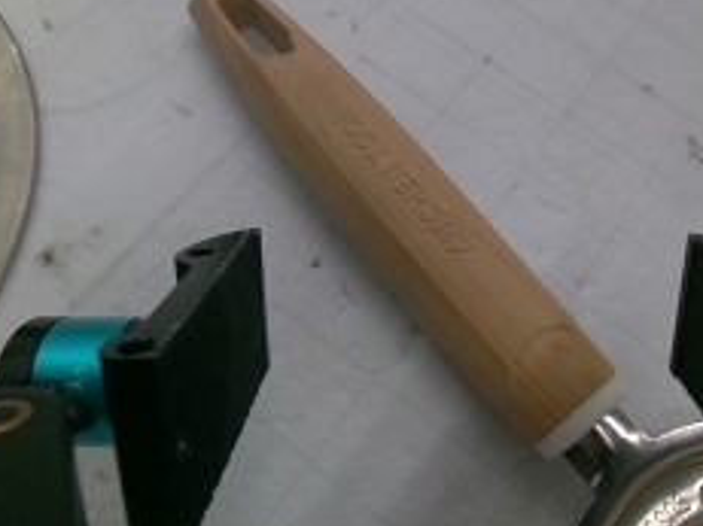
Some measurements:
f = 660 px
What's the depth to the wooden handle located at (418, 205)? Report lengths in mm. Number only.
123

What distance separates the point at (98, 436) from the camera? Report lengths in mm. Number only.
78

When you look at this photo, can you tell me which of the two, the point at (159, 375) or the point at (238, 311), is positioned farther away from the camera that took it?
point at (238, 311)

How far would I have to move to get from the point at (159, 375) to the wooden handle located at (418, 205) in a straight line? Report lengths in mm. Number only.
66

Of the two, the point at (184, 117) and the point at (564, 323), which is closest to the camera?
point at (564, 323)

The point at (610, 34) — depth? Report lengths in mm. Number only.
162

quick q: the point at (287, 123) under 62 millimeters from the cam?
No.

